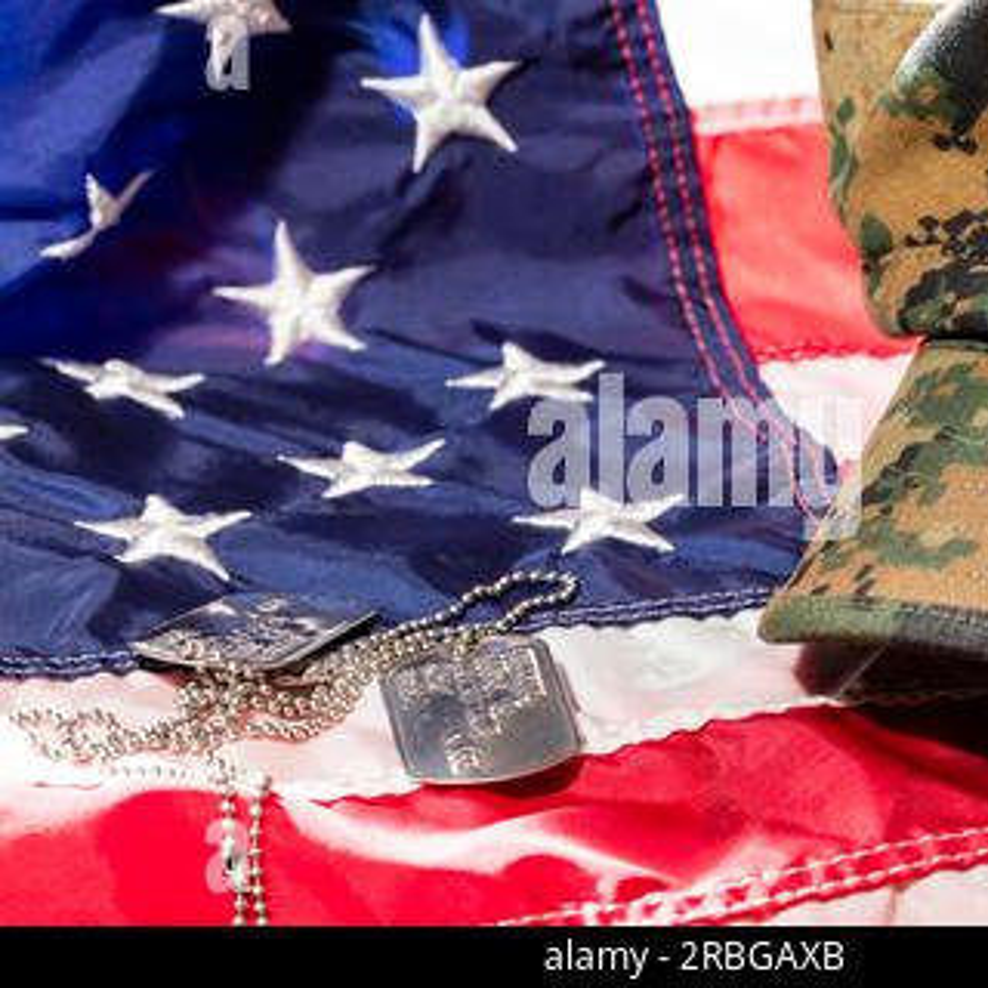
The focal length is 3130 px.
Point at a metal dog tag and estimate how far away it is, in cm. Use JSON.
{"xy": [251, 631], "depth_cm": 63.7}
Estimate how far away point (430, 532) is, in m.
0.687
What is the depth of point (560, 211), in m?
0.801
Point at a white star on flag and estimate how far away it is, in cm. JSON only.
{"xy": [168, 535], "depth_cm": 68.2}
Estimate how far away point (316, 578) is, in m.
0.670
